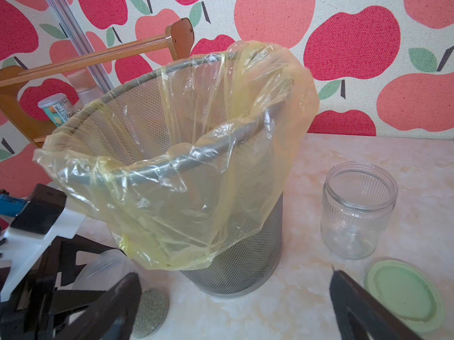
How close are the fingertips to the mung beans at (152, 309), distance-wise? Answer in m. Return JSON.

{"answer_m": 0.257}

